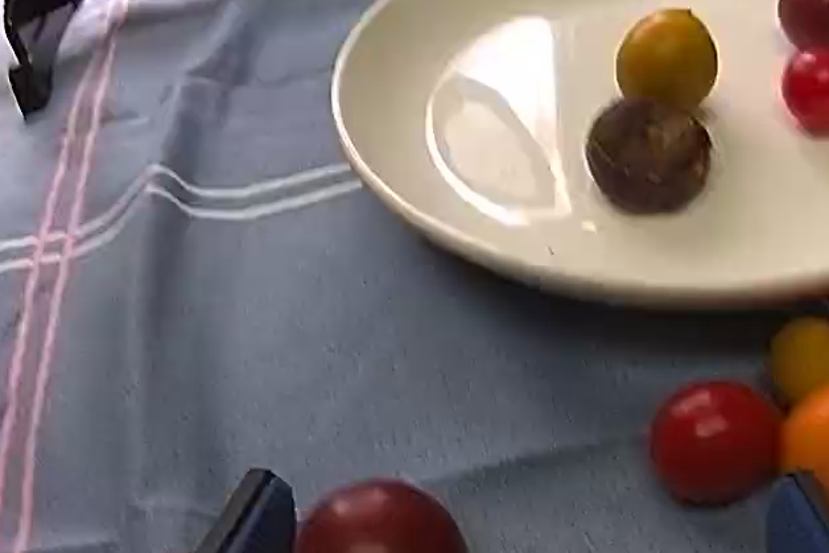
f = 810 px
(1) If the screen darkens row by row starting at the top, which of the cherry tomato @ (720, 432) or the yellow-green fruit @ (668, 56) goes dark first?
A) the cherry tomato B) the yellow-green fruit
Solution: B
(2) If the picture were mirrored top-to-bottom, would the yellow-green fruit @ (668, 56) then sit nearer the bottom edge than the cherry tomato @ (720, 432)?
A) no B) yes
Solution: B
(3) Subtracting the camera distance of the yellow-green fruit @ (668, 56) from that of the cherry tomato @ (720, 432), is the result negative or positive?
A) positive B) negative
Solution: B
